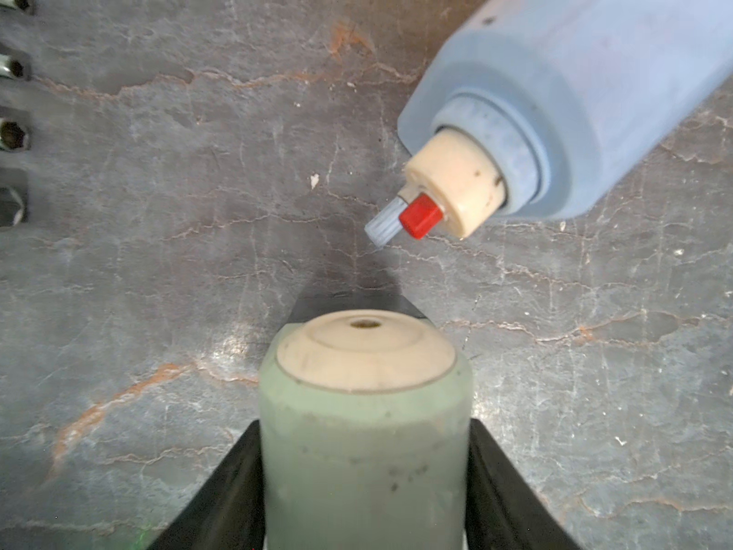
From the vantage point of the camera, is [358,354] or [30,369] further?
[30,369]

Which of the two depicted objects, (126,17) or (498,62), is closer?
(498,62)

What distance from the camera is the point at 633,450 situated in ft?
0.59

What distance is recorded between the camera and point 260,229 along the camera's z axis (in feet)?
0.45

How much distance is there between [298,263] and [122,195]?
0.08 metres

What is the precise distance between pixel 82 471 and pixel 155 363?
0.06 meters

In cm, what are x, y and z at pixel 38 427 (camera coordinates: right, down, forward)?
(-14.8, 6.4, 13.6)

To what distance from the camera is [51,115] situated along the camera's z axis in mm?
121

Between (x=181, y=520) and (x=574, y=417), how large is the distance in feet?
0.62

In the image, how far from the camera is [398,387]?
0.07 metres

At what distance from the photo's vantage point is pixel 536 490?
175mm

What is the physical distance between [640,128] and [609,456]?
18.8 cm

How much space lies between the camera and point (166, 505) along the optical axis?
149 millimetres

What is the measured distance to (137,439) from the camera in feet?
0.47

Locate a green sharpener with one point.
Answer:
(364, 475)

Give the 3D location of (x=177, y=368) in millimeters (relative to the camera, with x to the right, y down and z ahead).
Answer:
(-88, 40, 141)

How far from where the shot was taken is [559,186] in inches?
2.79

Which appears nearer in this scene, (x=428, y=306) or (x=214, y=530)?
(x=214, y=530)
